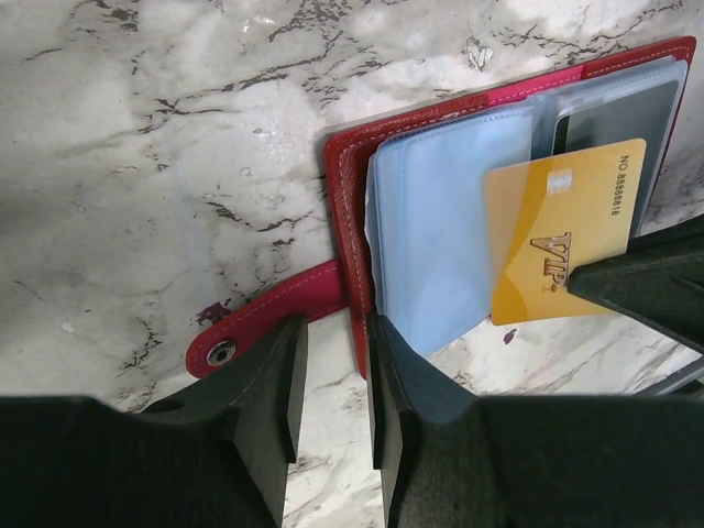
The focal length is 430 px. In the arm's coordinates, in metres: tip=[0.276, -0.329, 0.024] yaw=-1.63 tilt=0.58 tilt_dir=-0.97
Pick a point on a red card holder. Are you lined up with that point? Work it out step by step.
Red card holder: at (316, 294)
Going straight down, the gripper lands at: (327, 313)
Error right in the picture ≈ -0.005 m
Error up in the picture ≈ 0.010 m
Picture right, in the arm's axes = (cos(yaw), sin(yaw)) = (cos(-1.63), sin(-1.63)) = (-0.059, -0.998)
Picture up, in the arm's axes = (-sin(yaw), cos(yaw)) = (0.998, -0.059)
Move = error right × picture right + error up × picture up = -0.005 × (-0.059, -0.998) + 0.010 × (0.998, -0.059) = (0.010, 0.004) m
New position = tip + move = (0.276, -0.329) + (0.010, 0.004) = (0.286, -0.325) m
Distance to move = √(0.010² + 0.004²) = 0.011 m
Lined up (within 0.02 m)? 0.011 < 0.02, so yes
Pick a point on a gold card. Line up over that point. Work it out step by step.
Gold card: at (558, 209)
Going straight down, the gripper lands at: (327, 313)
Error right in the picture ≈ 0.087 m
Error up in the picture ≈ 0.030 m
Picture right, in the arm's axes = (cos(yaw), sin(yaw)) = (cos(-1.63), sin(-1.63)) = (-0.059, -0.998)
Picture up, in the arm's axes = (-sin(yaw), cos(yaw)) = (0.998, -0.059)
Move = error right × picture right + error up × picture up = 0.087 × (-0.059, -0.998) + 0.030 × (0.998, -0.059) = (0.025, -0.089) m
New position = tip + move = (0.276, -0.329) + (0.025, -0.089) = (0.301, -0.418) m
Distance to move = √(0.025² + (-0.089)²) = 0.092 m
Lined up to begin with (within 0.02 m)? 0.092 ≥ 0.02, so no
